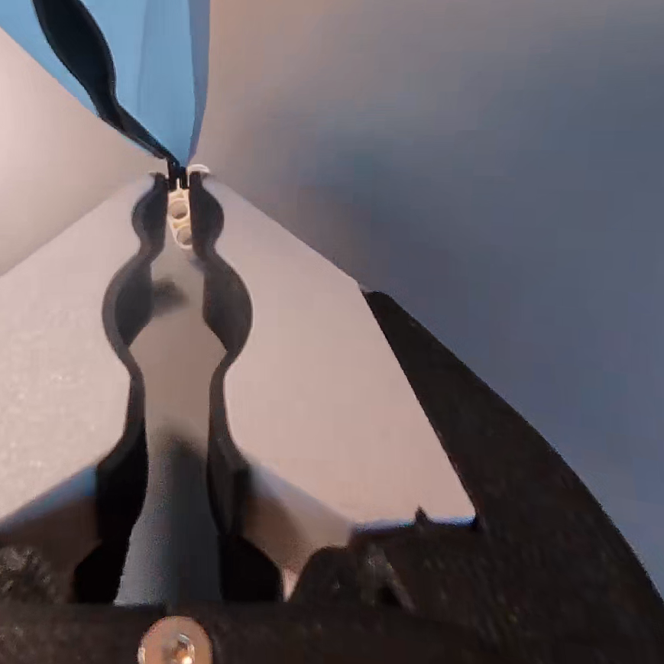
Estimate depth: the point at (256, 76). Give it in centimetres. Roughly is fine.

18 centimetres

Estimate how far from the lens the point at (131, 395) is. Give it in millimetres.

76 millimetres

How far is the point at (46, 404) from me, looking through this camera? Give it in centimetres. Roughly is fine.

7 centimetres

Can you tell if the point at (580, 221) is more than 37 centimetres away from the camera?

no

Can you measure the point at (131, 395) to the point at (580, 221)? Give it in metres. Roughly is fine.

0.14 metres

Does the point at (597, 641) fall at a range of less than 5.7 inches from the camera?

yes

